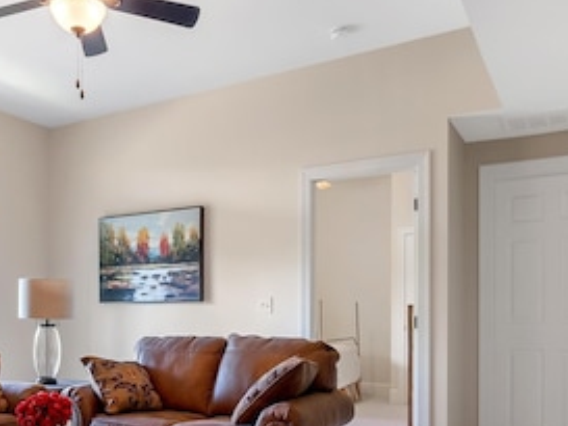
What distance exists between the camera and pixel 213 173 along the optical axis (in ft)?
16.8

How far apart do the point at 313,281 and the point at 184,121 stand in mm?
1773

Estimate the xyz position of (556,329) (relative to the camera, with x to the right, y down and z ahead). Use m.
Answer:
(1.86, 0.85, 4.61)

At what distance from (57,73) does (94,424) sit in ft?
8.89

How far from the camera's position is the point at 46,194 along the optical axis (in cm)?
584

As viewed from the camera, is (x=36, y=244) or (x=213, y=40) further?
(x=36, y=244)

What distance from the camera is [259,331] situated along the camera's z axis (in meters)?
4.76

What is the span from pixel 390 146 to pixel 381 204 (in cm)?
363

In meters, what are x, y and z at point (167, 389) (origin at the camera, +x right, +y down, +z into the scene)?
(-0.75, 1.14, 3.80)

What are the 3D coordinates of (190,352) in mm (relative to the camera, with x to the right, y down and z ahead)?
(-615, 911, 3920)

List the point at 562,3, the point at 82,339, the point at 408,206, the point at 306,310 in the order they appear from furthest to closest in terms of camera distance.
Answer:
the point at 408,206 → the point at 82,339 → the point at 306,310 → the point at 562,3

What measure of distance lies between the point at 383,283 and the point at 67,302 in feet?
14.7

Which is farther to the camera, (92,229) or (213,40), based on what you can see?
(92,229)

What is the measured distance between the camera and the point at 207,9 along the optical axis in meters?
3.88

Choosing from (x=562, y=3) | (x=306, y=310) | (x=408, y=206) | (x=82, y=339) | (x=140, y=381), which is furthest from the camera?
(x=408, y=206)

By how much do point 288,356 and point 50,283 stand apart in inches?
80.2

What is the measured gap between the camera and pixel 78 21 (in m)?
2.83

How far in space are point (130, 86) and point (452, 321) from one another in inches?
118

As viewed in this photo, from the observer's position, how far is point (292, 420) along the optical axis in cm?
285

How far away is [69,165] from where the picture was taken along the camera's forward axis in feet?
19.1

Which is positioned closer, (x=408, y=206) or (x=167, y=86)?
(x=167, y=86)

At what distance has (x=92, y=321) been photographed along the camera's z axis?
5421mm

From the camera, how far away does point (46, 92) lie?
199 inches
